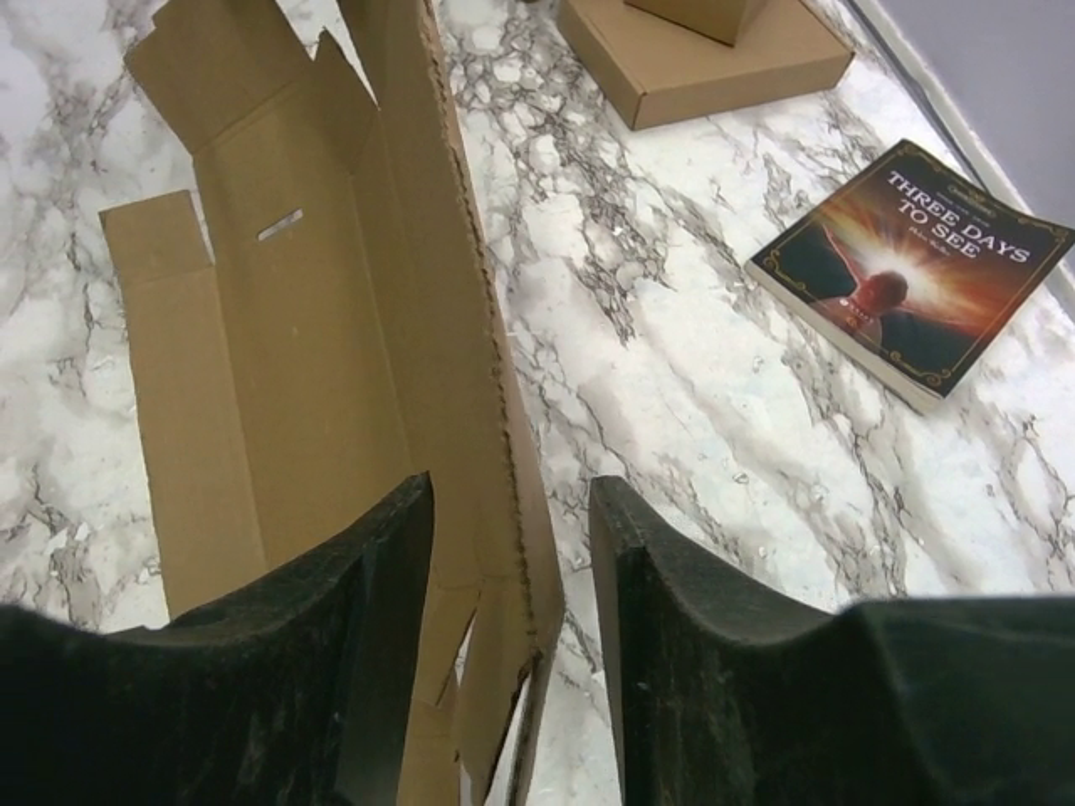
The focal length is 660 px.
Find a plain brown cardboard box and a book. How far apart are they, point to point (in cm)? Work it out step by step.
Plain brown cardboard box: pixel (662, 74), depth ≈ 47.7 cm
Book: pixel (909, 267), depth ≈ 44.4 cm
Gap across the image ≈ 21.8 cm
Depth gap = 47.7 - 44.4 = 3.3 cm
Straight-line distance = √(gap across the image² + depth gap²) = √(21.8² + 3.3²) = 22.0 cm
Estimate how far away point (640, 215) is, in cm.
45.1
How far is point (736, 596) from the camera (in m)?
0.079
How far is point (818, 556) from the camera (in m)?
0.349
